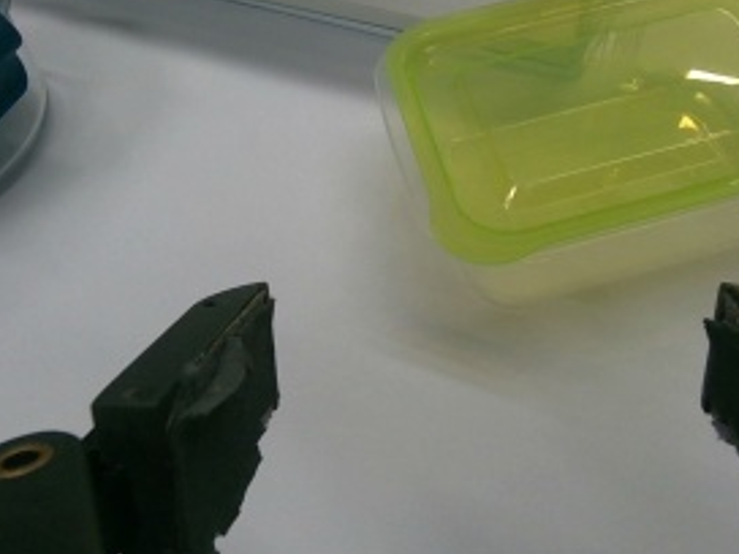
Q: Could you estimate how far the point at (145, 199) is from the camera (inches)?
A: 10.4 inches
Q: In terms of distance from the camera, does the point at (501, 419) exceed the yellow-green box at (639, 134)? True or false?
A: false
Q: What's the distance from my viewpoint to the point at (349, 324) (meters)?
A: 0.211 meters
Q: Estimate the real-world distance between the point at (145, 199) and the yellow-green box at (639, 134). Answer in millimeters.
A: 207 millimeters
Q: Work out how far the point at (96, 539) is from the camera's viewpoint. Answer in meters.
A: 0.056 meters
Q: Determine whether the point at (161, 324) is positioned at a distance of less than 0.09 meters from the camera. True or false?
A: false
